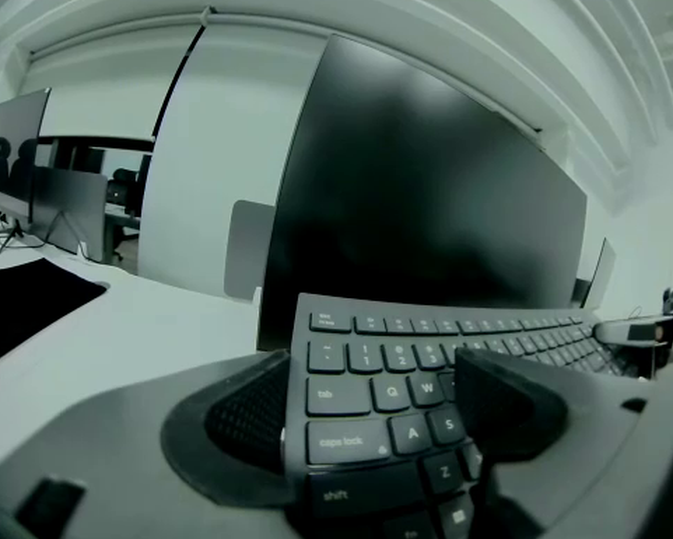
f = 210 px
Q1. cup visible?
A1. No

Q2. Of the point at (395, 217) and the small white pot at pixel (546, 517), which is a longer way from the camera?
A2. Not in frame

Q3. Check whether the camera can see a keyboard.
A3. Yes

